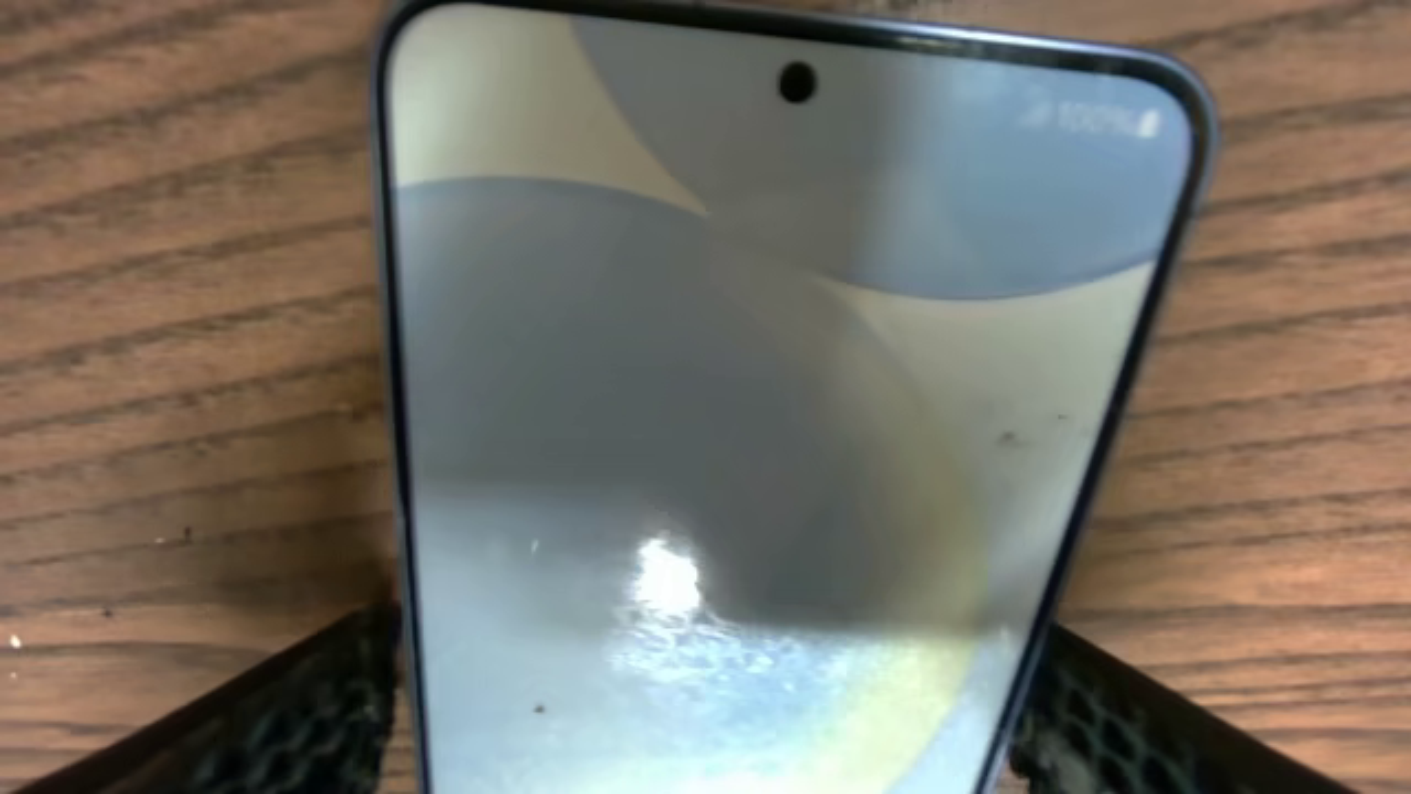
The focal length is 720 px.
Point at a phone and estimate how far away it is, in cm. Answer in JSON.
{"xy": [781, 239], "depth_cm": 7.1}
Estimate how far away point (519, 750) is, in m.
0.095
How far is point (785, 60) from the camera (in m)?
0.066
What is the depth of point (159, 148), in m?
0.072
